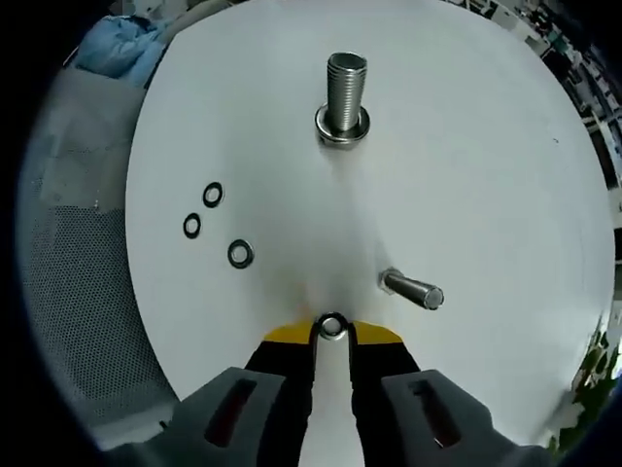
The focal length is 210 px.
### What's the depth to the spot at 314,387?
Approximately 0.117 meters.

### How far back from the lens is the spot at 480,362?
0.115 meters, roughly.

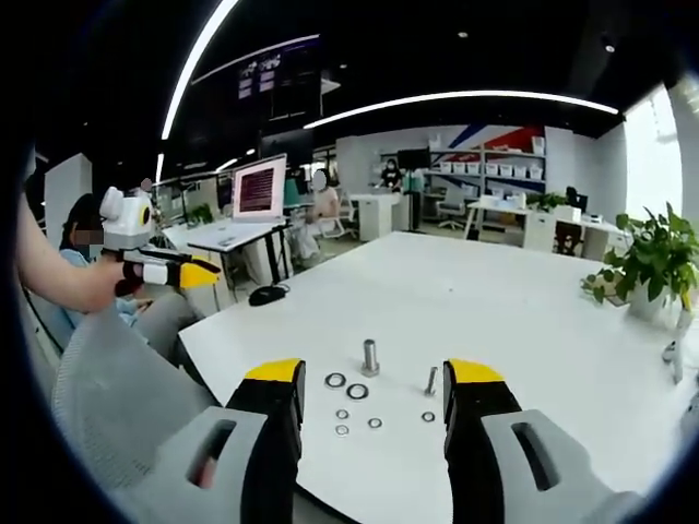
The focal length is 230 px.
### What's the depth to the spot at 466,194?
Approximately 5.073 meters.

### How far back from the lens is the spot at 265,322?
0.504 meters, roughly.

